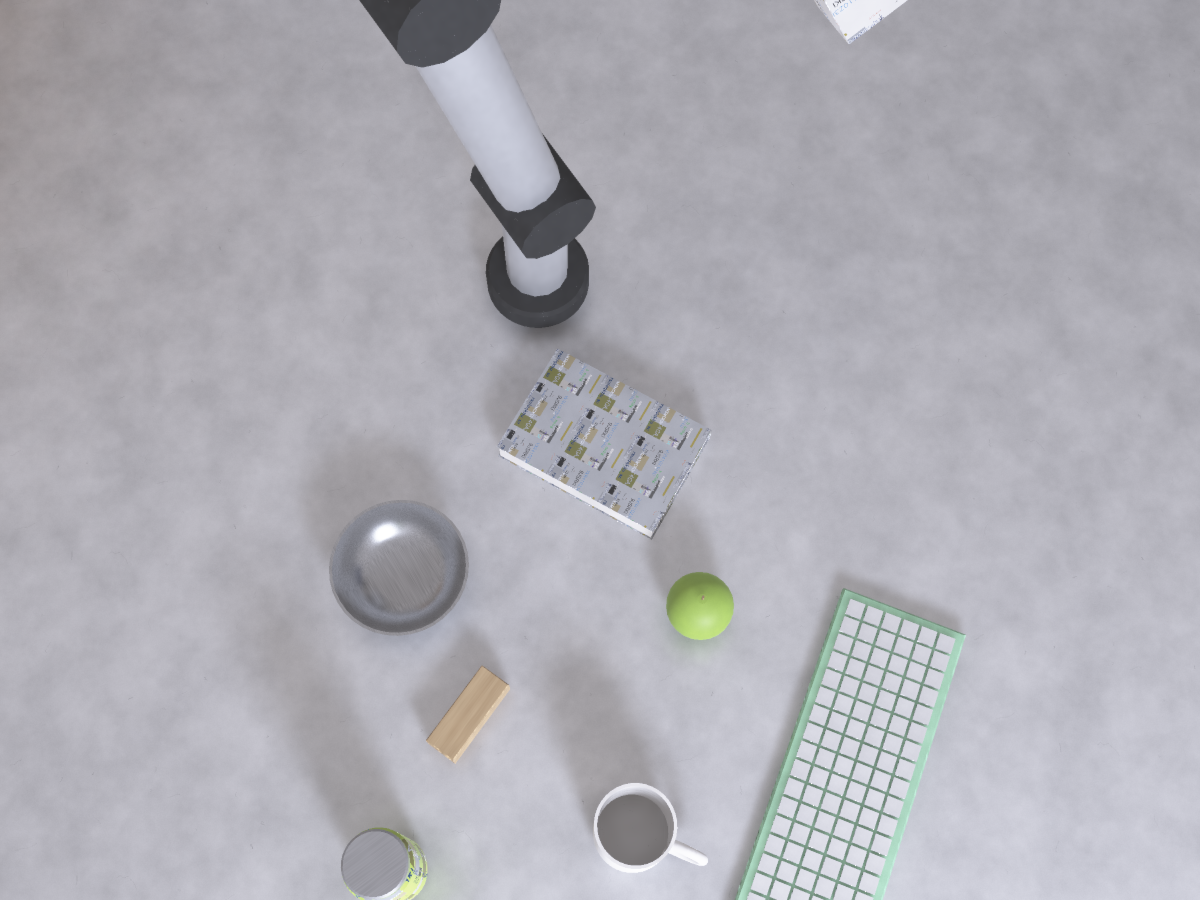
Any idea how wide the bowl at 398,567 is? roughly 0.14m
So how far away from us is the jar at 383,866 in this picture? roughly 1.22m
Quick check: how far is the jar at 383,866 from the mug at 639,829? roughly 0.27m
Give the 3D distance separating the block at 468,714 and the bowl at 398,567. roughly 0.17m
